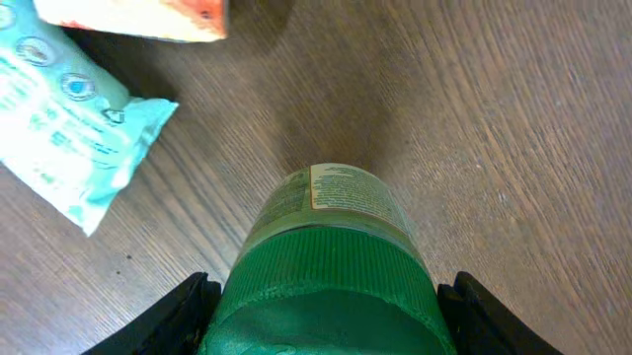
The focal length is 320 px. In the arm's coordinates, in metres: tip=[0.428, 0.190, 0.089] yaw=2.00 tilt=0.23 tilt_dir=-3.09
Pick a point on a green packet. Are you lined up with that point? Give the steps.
Green packet: at (80, 129)
Going straight down, the gripper lands at: (299, 200)
Gap right in the image ≈ -0.095 m
Gap up in the image ≈ 0.044 m
Image right, in the arm's axes = (cos(yaw), sin(yaw)) = (cos(2.00), sin(2.00)) = (-0.416, 0.909)
Image up, in the arm's axes = (-sin(yaw), cos(yaw)) = (-0.909, -0.416)
Move = gap right × image right + gap up × image up = -0.095 × (-0.416, 0.909) + 0.044 × (-0.909, -0.416) = (0.000, -0.105) m
Goal = tip + move = (0.428, 0.190) + (0.000, -0.105) = (0.428, 0.085) m
Length of the move = √(0.000² + (-0.105)²) = 0.105 m
Lined up (within 0.02 m)? 0.105 ≥ 0.02, so no
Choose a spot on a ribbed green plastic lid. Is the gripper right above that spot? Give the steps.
Ribbed green plastic lid: at (330, 292)
Going straight down, the gripper lands at: (299, 200)
Gap right in the image ≈ 0.001 m
Gap up in the image ≈ 0.017 m (measured in the arm's xy plane; from this camera angle, the point appears below the landing spot)
Image right, in the arm's axes = (cos(yaw), sin(yaw)) = (cos(2.00), sin(2.00)) = (-0.416, 0.909)
Image up, in the arm's axes = (-sin(yaw), cos(yaw)) = (-0.909, -0.416)
Move = gap right × image right + gap up × image up = 0.001 × (-0.416, 0.909) + 0.017 × (-0.909, -0.416) = (-0.016, -0.006) m
Goal = tip + move = (0.428, 0.190) + (-0.016, -0.006) = (0.412, 0.184) m
Length of the move = √((-0.016)² + (-0.006)²) = 0.017 m
Lined up (within 0.02 m)? 0.017 < 0.02, so yes
